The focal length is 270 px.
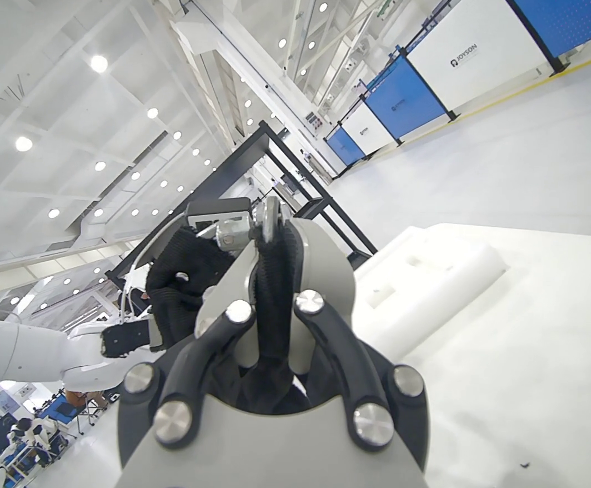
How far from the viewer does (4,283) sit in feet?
14.38

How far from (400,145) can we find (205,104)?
167.83 inches

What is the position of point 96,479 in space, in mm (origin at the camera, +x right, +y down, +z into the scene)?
(-2059, 2443, 2490)

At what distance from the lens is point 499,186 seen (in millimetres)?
1707

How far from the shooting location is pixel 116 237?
20.141ft

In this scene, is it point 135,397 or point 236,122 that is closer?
point 135,397

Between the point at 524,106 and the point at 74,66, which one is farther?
the point at 74,66

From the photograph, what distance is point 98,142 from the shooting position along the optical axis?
4.47 metres

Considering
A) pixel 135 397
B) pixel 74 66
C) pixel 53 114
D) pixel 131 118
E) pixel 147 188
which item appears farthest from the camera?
pixel 147 188

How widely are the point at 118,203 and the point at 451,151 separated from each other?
6.58 m

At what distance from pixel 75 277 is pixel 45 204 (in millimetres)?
1855

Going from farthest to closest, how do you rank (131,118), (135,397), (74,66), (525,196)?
1. (131,118)
2. (74,66)
3. (525,196)
4. (135,397)

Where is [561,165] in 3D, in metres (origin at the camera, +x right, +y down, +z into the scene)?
(1.434, -0.420, 1.415)

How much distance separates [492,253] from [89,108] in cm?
531.2

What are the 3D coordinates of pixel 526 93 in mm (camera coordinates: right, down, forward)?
(2219, -1450, 2499)

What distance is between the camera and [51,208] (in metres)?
4.77

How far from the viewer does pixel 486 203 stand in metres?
1.68

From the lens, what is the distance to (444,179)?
2.39 metres

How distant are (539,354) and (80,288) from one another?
7.61 metres

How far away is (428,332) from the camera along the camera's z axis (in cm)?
35.7

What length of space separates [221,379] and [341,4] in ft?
25.48

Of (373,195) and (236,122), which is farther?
(236,122)

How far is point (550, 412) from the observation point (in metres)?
0.21
